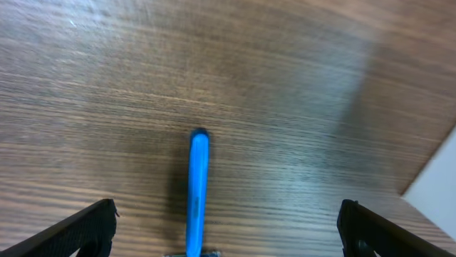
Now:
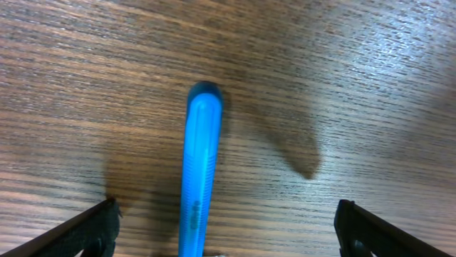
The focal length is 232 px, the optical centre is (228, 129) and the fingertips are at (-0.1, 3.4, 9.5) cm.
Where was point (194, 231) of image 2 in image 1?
[196, 226]
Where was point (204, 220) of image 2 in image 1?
[202, 216]
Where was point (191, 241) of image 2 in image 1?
[194, 236]
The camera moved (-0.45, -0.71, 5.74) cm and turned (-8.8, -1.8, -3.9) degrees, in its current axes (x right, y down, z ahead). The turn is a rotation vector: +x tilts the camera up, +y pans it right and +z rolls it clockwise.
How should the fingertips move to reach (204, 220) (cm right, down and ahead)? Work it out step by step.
Match in image 1: (202, 216)
Lens distortion: small
Without the rotation = (202, 216) rotated by (8.8, 1.8, 3.9) degrees = (206, 175)
Parallax in y = 175 − 220 = -45 px
Pixels from centre = 175 − 129 = 46 px
Depth = (focal length × move down − pixels from centre × move ahead) ÷ parallax = (232 × (-0.71) − 46 × 5.74) ÷ (-45) = (-164.72 − 264.04) ÷ (-45) = -428.76 ÷ (-45) = 9.5 cm
Right of the camera = (x − centre x) × depth ÷ focal length = (204 − 228) × 9.5 ÷ 232 = -1.0 cm
Down from the camera = (y − centre y) × depth ÷ focal length = (220 − 129) × 9.5 ÷ 232 = 3.7 cm
From the fingertips = (right, down, depth) − fingertips = (-1.0, 3.7, 9.5) − (-0.1, 3.4, 9.5) = (-0.9, 0.3, 0.0) cm
Between the fingers? yes
